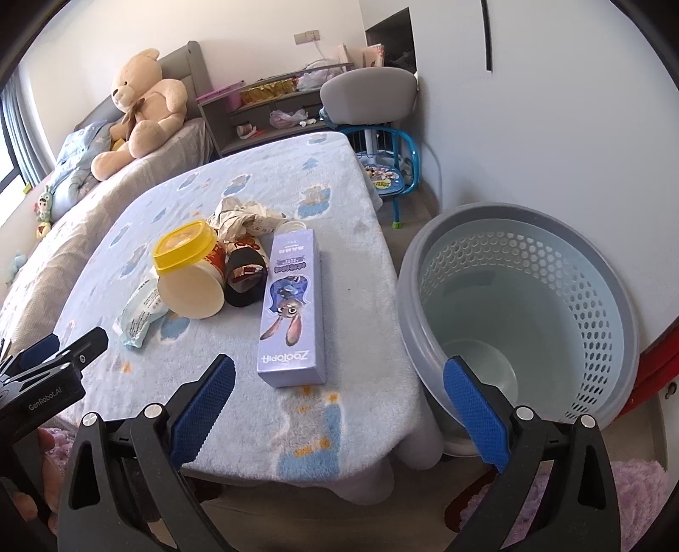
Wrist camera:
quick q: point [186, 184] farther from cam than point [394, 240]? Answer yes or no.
No
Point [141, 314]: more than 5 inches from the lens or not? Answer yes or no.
Yes
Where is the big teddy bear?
The teddy bear is sitting on the bed.
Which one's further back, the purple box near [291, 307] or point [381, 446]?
the purple box near [291, 307]
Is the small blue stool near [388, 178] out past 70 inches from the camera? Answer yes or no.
No
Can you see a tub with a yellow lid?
Yes, there is one.
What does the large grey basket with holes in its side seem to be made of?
Plastic
